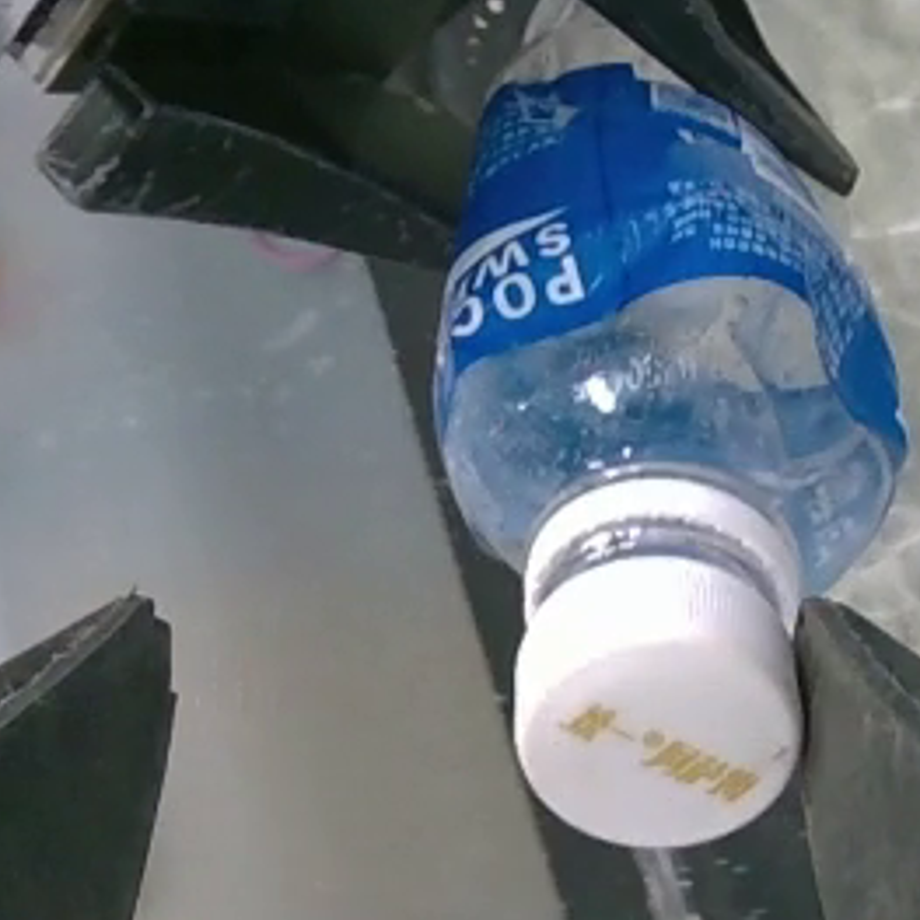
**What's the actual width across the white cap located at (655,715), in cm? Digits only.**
2.7

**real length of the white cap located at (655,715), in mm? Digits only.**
39

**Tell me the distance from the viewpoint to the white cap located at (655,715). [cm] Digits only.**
13.6

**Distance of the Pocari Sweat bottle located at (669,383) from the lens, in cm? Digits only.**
16.6

